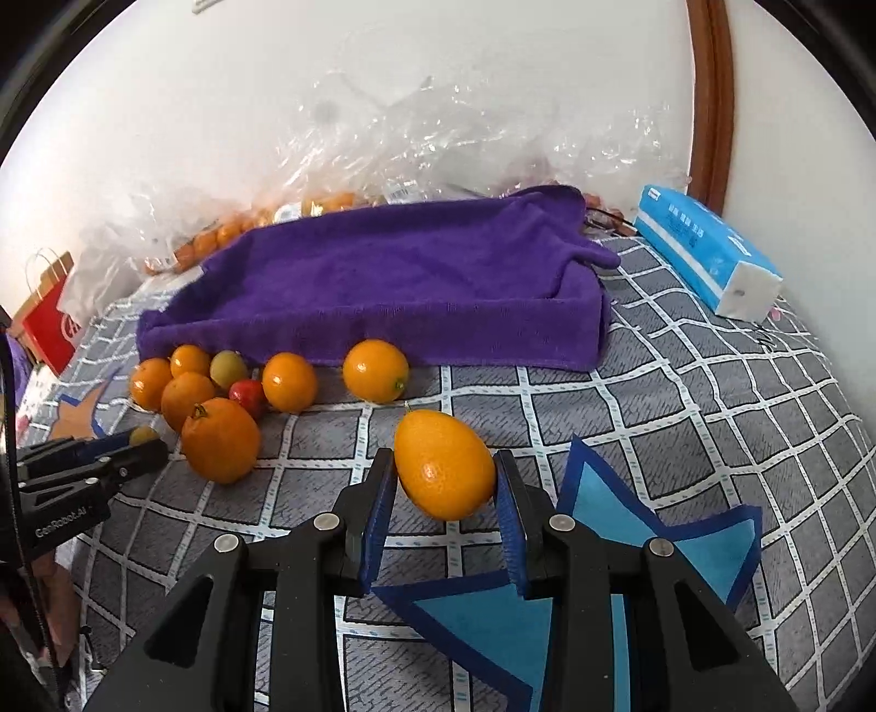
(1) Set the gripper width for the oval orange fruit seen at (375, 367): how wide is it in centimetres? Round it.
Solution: roughly 3 centimeters
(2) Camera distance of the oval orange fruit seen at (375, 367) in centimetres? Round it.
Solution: Roughly 16 centimeters from the viewpoint.
